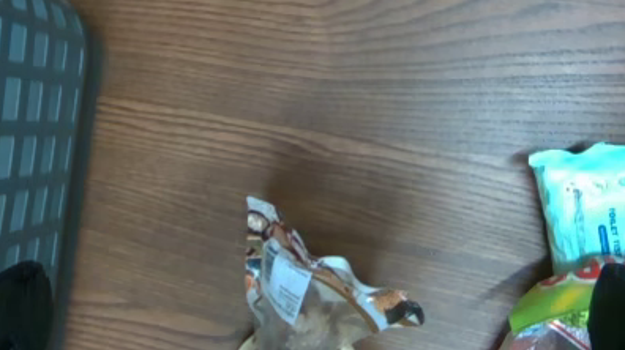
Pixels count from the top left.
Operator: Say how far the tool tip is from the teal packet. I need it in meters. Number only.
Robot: 0.294
